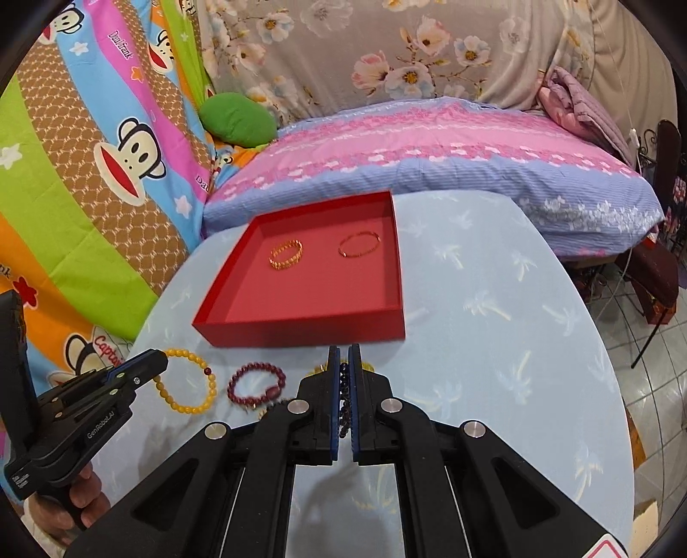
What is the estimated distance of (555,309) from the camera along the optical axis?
22.6 centimetres

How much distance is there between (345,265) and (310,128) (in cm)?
90.0

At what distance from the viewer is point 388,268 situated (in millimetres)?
334

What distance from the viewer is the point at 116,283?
35.6 cm

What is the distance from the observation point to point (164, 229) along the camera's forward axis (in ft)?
1.520

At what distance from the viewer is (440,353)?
0.236 metres

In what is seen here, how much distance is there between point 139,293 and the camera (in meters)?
0.401

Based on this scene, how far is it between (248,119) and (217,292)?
86.6 cm

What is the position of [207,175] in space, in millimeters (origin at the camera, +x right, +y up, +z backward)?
(-397, 325, -644)

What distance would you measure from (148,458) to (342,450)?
0.809 feet

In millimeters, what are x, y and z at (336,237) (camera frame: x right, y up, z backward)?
(-13, 80, -412)

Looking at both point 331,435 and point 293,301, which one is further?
point 293,301

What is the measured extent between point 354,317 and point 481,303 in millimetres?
143

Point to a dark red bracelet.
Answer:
(256, 383)

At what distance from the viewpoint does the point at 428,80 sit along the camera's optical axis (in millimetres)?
869

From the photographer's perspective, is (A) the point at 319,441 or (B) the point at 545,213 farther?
(B) the point at 545,213

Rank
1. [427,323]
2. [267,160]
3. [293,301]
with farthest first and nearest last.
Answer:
[267,160] → [293,301] → [427,323]

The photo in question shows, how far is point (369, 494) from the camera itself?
163 millimetres

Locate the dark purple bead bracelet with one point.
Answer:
(344, 400)
